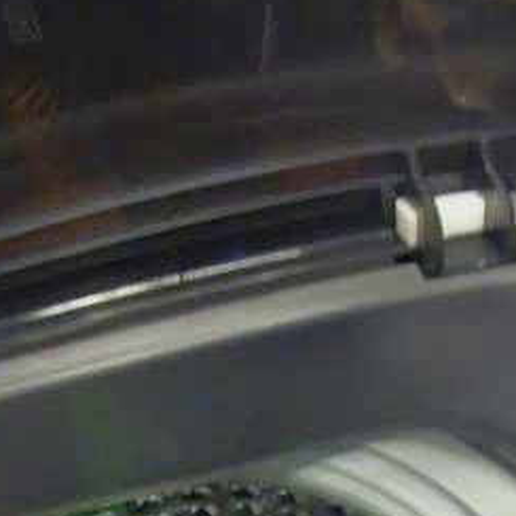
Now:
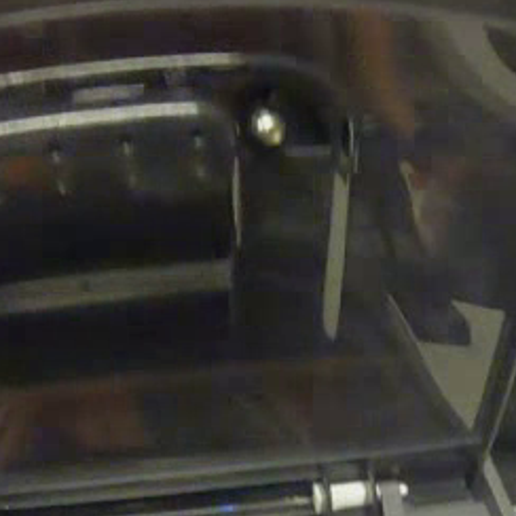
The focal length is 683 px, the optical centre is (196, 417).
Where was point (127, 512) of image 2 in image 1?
[86, 292]
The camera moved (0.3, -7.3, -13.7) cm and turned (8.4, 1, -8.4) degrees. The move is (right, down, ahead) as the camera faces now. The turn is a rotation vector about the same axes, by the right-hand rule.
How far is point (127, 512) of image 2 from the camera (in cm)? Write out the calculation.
Match in image 1: (86, 292)
Lens distortion: too large to triangulate
Depth by eye ~ 33.9 cm
